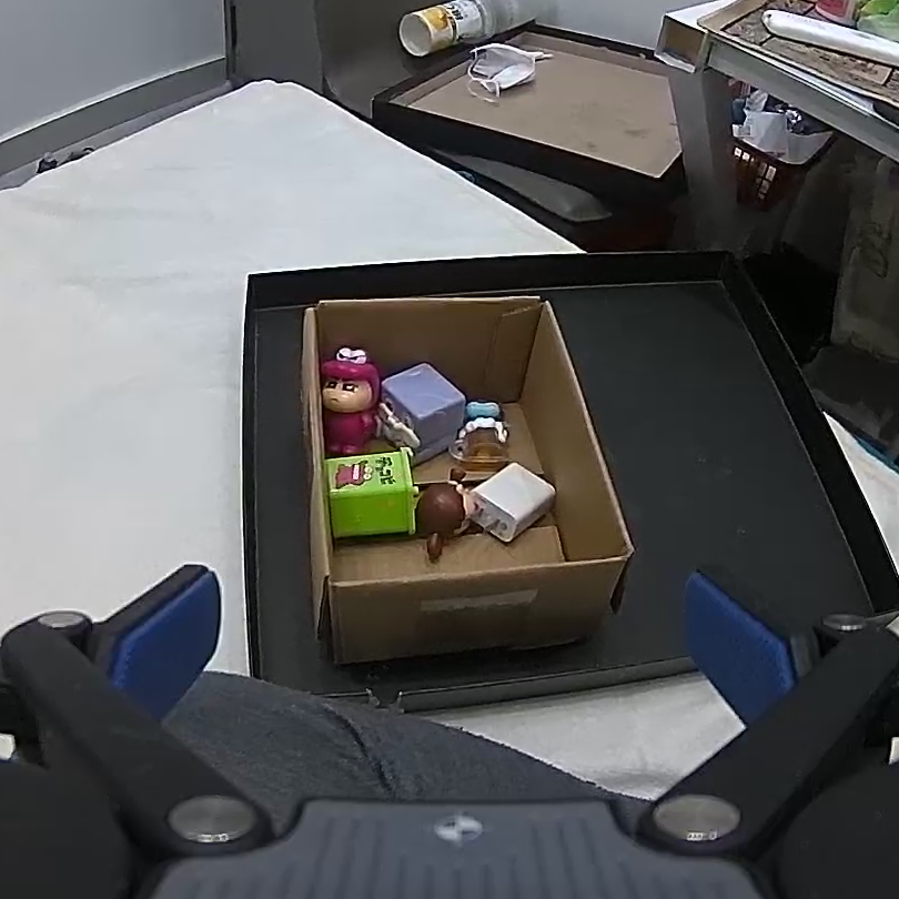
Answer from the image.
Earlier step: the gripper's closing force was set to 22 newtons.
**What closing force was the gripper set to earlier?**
The gripper's closing force was set to 22 newtons.

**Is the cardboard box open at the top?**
Yes, the cardboard box is open at the top.

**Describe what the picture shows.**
A gripper with blue pads faces an open cardboard box of small toys and blocks, which sits in a black tray on a white surface.

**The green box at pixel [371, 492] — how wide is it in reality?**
0.053 m.

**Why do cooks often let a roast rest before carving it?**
Resting helps the meat hold on to its juices when it is cut.

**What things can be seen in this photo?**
There is a cardboard box holding small toys, a green box, a purple block and a white block, along with black trays, a face mask, a white cloth and a gripper.

